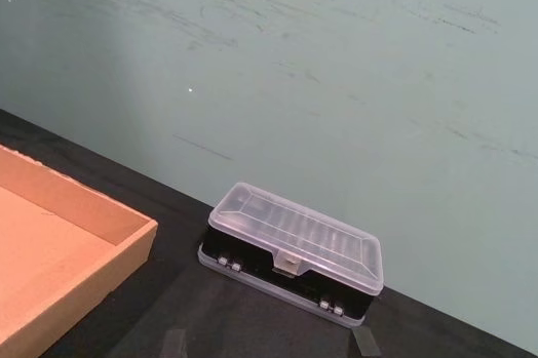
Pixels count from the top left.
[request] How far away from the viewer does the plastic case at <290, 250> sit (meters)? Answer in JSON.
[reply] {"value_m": 0.330}
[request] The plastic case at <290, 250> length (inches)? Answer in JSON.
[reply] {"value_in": 5.9}
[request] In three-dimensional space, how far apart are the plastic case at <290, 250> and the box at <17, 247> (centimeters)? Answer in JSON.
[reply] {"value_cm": 20.9}
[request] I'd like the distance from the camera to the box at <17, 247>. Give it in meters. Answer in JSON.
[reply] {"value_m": 0.301}
